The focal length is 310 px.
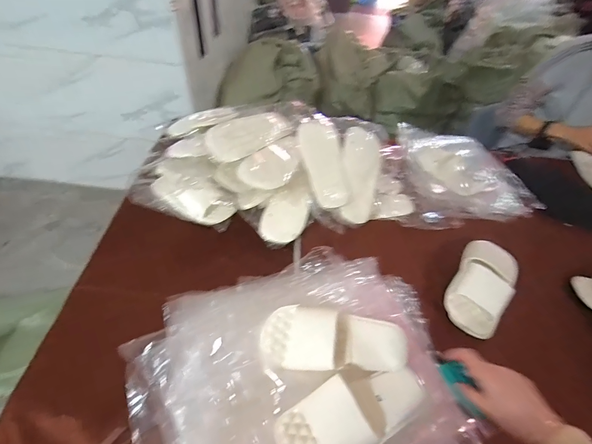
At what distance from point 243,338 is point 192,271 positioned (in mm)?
230

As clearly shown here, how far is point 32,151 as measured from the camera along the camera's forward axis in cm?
174.7

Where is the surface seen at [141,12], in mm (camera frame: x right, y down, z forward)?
(-591, -801, 1192)

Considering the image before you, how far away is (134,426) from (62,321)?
26.8 centimetres

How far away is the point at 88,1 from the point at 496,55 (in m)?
2.21

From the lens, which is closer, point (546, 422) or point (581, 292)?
point (546, 422)

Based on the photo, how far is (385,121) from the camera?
1.74 meters

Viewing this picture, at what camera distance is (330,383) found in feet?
1.54

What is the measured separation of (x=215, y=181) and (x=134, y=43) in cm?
94.2

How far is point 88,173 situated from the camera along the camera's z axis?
6.128 ft

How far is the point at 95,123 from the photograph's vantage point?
1707 mm

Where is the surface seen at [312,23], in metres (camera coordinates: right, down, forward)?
(0.120, -1.406, 2.210)

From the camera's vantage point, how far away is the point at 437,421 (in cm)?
48.9

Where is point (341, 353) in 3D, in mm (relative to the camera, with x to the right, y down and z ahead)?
(81, 236, 559)

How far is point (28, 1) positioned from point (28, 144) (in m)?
0.72

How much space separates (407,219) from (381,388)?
0.44 m

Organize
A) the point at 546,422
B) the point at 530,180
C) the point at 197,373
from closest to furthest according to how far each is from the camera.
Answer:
the point at 546,422 < the point at 197,373 < the point at 530,180

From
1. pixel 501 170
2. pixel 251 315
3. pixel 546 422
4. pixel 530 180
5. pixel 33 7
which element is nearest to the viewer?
pixel 546 422

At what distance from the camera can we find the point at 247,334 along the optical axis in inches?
21.24

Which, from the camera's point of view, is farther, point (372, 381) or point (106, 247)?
point (106, 247)

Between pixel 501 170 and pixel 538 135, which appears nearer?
pixel 501 170

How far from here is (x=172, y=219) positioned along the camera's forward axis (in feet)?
2.44

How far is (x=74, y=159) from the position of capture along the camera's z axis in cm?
181.4
